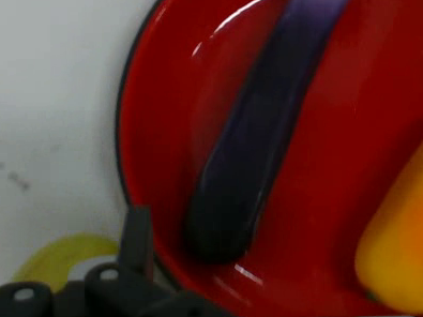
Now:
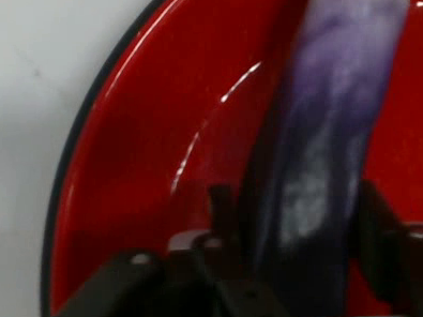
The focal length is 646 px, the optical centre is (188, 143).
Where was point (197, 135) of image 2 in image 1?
[230, 27]
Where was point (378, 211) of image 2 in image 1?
[313, 69]
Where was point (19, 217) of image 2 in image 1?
[122, 53]
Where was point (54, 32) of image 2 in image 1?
out of view
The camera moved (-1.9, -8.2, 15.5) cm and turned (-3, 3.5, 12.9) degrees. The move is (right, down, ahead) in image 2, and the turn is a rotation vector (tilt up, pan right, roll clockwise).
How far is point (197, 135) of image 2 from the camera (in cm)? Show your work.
Same point in image 1: (230, 27)
Lens distortion: small
Corrected for the turn = (230, 27) rotated by (3, -3.5, -12.9) degrees = (160, -10)
Disparity in y = -10 - 135 = -145 px
Pixels from centre = -10 - 143 = -153 px
Depth = (focal length * move down - pixels from centre * move ahead) / disparity = (646 * (-8.2) - (-153) * 15.5) / (-145) = (-5297.2 - (-2371.5)) / (-145) = -2925.7 / (-145) = 20.2 cm
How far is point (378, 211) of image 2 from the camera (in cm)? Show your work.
Same point in image 1: (313, 69)
Lens distortion: small
Corrected for the turn = (313, 69) rotated by (3, -3.5, -12.9) degrees = (250, 14)
Disparity in y = 14 - 211 = -197 px
Pixels from centre = 14 - 143 = -129 px
Depth = (focal length * move down - pixels from centre * move ahead) / disparity = (646 * (-8.2) - (-129) * 15.5) / (-197) = (-5297.2 - (-1999.5)) / (-197) = -3297.7 / (-197) = 16.7 cm
